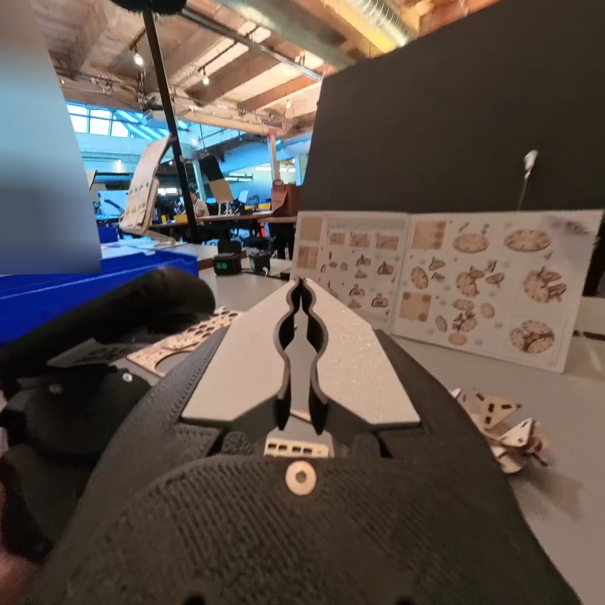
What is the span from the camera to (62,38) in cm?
366.2

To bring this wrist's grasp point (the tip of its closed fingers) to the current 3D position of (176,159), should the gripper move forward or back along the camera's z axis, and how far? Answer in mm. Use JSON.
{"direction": "forward", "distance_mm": 1328}

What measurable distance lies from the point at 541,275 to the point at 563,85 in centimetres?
21.6

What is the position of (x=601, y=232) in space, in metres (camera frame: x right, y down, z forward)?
(1.502, -0.351, 1.275)

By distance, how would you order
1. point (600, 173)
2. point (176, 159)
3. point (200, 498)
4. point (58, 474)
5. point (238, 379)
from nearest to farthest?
1. point (200, 498)
2. point (238, 379)
3. point (58, 474)
4. point (600, 173)
5. point (176, 159)

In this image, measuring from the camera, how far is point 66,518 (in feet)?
0.32

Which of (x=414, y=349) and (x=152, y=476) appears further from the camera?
(x=414, y=349)

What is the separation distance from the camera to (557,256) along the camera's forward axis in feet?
0.89

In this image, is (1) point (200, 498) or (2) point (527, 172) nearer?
(1) point (200, 498)

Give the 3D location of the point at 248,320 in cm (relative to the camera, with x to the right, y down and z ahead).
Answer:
(-2.1, 0.7, 9.9)

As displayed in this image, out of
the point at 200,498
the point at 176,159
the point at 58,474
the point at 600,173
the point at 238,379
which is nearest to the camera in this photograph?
the point at 200,498

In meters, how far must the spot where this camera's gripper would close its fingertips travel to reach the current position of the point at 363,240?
0.26

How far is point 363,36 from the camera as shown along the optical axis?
3414 mm

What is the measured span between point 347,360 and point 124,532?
6.2 centimetres

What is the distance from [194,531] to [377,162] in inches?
18.46

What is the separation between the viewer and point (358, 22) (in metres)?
3.01

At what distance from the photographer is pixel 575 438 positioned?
200 millimetres

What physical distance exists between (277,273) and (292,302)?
613 mm

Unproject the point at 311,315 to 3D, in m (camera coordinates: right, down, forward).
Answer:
(0.004, 0.005, 0.103)

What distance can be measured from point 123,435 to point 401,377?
74mm

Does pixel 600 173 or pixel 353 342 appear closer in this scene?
pixel 353 342

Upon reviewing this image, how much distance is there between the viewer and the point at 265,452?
0.686 ft

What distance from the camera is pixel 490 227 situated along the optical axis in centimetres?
30.4

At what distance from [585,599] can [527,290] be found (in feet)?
0.83

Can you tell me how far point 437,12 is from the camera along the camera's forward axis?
3.60 m

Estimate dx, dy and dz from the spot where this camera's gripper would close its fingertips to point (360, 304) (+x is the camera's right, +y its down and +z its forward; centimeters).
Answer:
(8.9, 1.8, 23.4)

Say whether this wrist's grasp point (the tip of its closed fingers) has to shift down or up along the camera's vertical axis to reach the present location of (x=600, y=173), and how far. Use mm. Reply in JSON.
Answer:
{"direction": "up", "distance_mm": 121}
